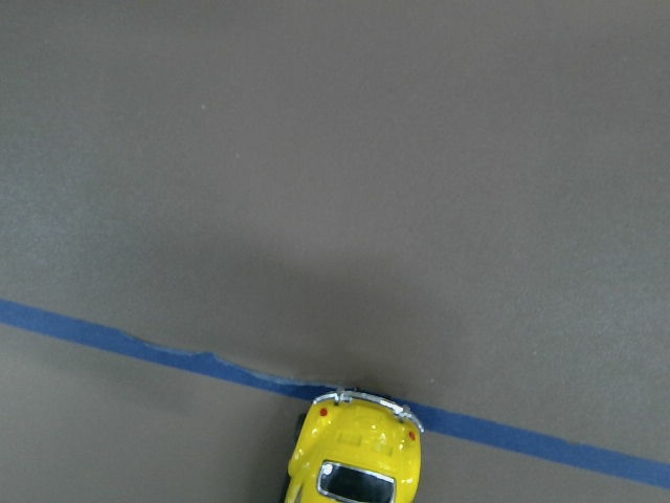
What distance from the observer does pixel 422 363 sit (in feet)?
0.638

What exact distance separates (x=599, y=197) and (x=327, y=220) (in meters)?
0.105

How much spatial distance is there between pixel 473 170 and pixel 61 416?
203 millimetres

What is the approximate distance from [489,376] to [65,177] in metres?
0.191

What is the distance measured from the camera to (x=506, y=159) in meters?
0.186

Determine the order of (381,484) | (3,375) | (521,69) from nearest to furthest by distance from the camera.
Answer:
(381,484)
(521,69)
(3,375)

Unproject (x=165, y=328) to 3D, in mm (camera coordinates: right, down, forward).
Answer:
(-71, 33, 201)

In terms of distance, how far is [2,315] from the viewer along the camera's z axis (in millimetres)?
206

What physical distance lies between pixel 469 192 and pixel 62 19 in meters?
0.177

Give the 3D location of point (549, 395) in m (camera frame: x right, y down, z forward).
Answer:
(0.085, 0.058, 0.192)

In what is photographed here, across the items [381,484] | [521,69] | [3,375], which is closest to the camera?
[381,484]

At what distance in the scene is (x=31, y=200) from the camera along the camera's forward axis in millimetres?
201

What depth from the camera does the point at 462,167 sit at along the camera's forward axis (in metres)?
0.187

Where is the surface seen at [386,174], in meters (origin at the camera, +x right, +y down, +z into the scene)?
(0.020, -0.030, 0.190)

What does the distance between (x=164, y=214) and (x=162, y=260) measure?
19 millimetres

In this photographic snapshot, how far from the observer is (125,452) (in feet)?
0.687

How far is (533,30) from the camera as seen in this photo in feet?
0.593

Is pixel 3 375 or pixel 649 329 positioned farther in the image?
pixel 3 375

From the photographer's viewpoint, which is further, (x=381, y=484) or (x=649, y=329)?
(x=649, y=329)

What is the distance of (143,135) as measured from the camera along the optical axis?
19.5 cm

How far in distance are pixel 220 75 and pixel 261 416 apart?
140 mm

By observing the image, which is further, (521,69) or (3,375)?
(3,375)

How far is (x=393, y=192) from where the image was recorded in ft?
0.623
